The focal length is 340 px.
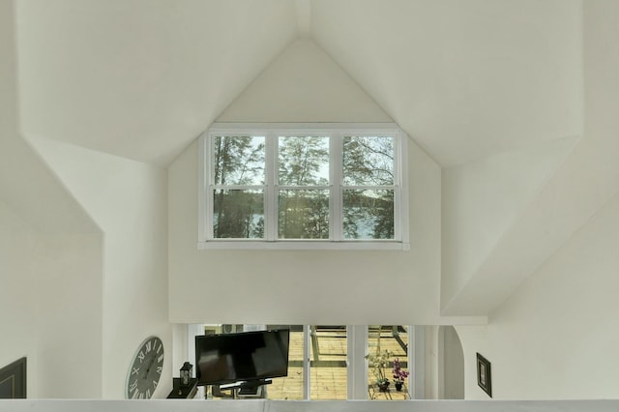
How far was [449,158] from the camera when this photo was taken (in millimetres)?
2920

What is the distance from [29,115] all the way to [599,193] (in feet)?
9.45

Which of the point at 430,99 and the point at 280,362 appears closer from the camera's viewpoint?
the point at 430,99

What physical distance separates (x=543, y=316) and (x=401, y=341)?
108 inches

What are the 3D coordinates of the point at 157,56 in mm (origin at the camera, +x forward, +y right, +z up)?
(1857, -837, 821)

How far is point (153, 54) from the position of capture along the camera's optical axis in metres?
1.82

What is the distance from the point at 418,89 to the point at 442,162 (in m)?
1.01

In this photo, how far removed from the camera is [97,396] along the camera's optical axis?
2.26 metres

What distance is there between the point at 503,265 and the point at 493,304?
2.28 feet

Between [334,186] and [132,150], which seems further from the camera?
[334,186]

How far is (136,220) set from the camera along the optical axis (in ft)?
9.02

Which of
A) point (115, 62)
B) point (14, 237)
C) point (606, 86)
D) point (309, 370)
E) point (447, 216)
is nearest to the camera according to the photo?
point (606, 86)

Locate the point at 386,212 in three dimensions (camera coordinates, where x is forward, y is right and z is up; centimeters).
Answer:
(339, 77, -6)

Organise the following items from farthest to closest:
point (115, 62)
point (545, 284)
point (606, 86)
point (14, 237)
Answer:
1. point (545, 284)
2. point (14, 237)
3. point (115, 62)
4. point (606, 86)

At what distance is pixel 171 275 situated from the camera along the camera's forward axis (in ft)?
10.8

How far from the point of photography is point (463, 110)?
2123 millimetres

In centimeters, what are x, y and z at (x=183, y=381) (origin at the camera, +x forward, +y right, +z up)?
(330, -123, -171)

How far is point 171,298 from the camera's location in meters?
3.30

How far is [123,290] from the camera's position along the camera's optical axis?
254cm

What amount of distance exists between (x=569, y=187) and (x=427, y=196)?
1.47 m

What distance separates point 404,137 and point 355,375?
3363 mm

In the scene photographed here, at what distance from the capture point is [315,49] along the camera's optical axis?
3.26 metres

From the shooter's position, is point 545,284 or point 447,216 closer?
point 545,284
